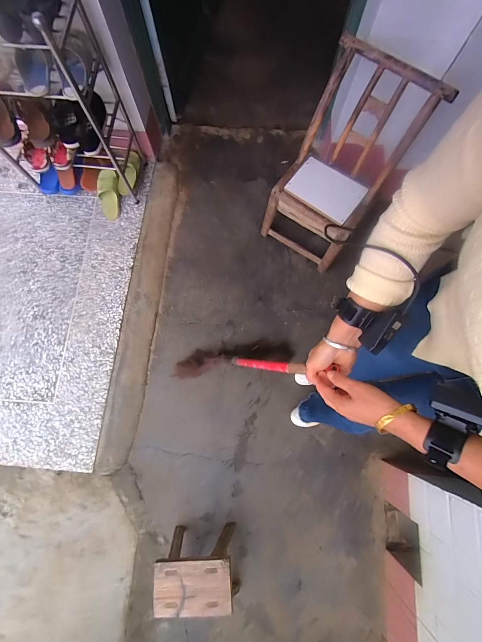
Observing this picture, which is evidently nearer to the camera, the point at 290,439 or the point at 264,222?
the point at 290,439

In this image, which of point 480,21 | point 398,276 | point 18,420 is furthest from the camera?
point 18,420

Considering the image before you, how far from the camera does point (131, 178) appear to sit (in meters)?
1.410

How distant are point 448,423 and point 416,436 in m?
0.040

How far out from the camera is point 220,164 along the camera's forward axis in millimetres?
1531

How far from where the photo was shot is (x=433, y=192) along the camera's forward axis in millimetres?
307

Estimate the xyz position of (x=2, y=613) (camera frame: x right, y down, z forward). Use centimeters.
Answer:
(-89.9, 110.4, 109.6)

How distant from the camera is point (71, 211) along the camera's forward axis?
143.1cm

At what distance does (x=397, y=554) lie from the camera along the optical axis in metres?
1.045

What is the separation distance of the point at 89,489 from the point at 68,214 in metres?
1.248

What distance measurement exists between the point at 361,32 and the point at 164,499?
177.0cm

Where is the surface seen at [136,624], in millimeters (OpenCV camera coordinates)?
(-381, 1109, 1061)

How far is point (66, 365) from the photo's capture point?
4.181ft

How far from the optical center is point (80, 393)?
4.075ft

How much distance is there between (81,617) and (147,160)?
1943 mm

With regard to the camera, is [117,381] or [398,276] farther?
[117,381]

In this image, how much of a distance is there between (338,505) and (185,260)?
1.244 m

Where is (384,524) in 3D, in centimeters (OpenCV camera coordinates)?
(56.7, 80.4, 114.9)

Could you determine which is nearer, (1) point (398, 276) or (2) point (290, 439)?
(1) point (398, 276)

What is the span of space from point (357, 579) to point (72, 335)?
151.0cm

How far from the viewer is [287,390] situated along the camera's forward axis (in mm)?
1282

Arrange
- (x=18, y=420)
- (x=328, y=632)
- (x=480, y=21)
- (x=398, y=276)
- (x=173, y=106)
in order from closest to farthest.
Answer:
(x=398, y=276) < (x=480, y=21) < (x=328, y=632) < (x=18, y=420) < (x=173, y=106)

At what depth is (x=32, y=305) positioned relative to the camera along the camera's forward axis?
4.343 ft
